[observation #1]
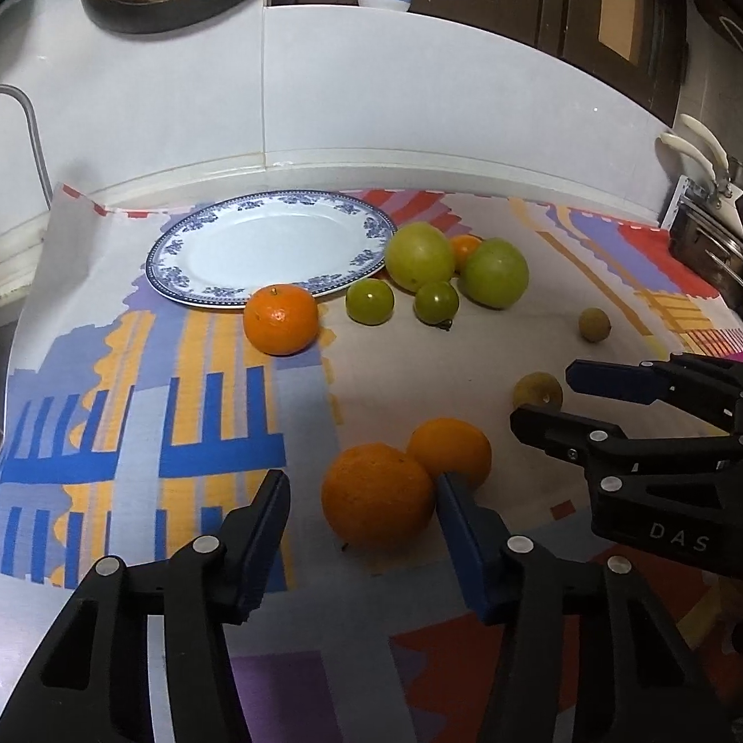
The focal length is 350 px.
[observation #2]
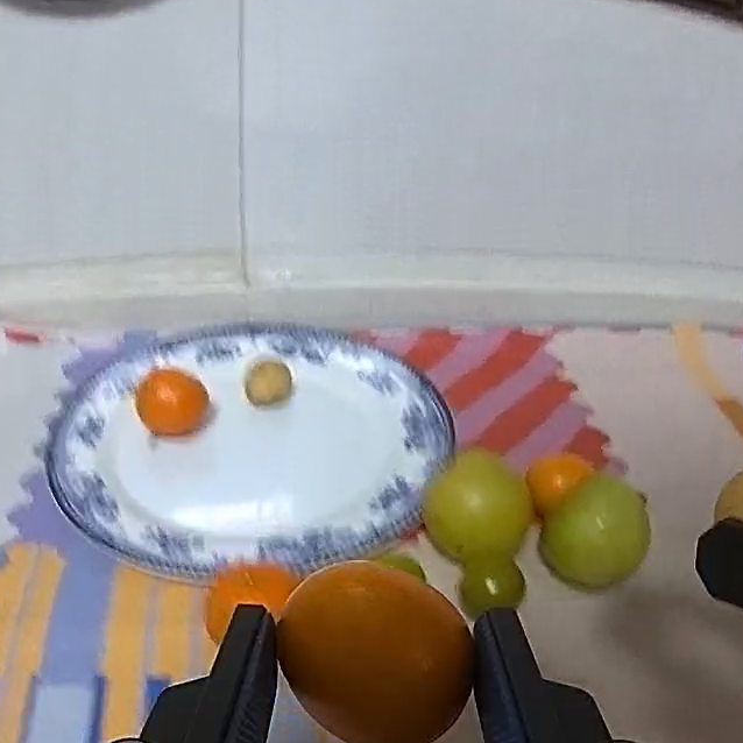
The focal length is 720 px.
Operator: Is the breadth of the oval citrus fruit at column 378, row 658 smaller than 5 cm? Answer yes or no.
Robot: Yes.
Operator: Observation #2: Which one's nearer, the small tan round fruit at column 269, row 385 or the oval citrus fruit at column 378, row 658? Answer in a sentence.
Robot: Between the small tan round fruit at column 269, row 385 and the oval citrus fruit at column 378, row 658, the one more in the foreground is the oval citrus fruit.
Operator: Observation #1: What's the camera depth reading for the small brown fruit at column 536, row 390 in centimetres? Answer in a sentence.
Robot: The distance between the lens and the small brown fruit at column 536, row 390 is 15.8 cm.
